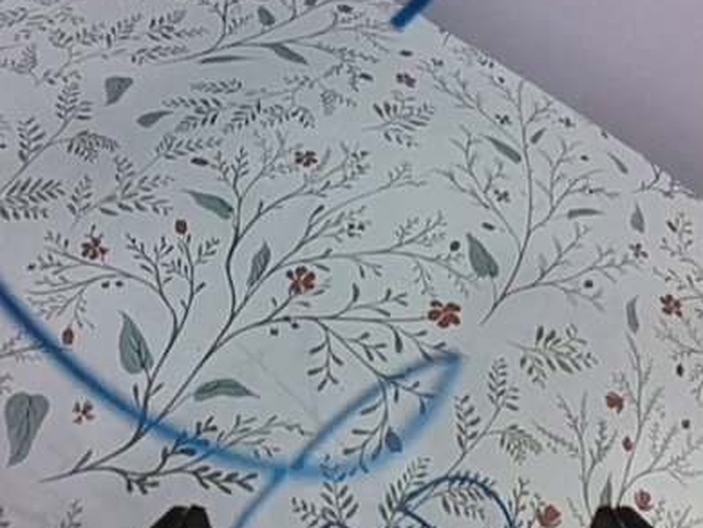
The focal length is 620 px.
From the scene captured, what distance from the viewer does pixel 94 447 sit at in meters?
0.231

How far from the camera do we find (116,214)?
0.306 m

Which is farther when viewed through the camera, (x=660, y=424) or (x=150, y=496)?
(x=660, y=424)

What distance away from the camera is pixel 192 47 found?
411 millimetres

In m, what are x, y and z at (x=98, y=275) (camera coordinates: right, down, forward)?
(-0.122, 0.007, 0.282)

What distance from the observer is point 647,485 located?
0.897 ft

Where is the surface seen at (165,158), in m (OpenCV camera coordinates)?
(-0.107, -0.059, 0.339)

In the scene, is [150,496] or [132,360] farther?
[132,360]

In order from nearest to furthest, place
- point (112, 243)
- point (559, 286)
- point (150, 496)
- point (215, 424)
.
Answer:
1. point (150, 496)
2. point (215, 424)
3. point (112, 243)
4. point (559, 286)

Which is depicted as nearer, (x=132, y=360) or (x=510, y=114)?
(x=132, y=360)

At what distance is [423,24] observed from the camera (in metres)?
0.509

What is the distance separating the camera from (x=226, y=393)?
0.262 metres

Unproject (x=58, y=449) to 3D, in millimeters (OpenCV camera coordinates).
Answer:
(-120, 76, 226)

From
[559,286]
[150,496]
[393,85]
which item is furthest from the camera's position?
[393,85]

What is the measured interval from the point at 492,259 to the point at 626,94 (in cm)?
26.8

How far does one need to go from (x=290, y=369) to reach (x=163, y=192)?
12.3 centimetres

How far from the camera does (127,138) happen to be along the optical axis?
343 millimetres

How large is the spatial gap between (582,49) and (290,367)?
40.3cm

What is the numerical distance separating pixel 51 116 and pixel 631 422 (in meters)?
0.375

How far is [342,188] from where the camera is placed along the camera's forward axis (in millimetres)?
357

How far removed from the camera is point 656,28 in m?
0.449

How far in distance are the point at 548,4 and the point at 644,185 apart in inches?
7.46

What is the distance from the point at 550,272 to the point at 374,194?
0.374 feet
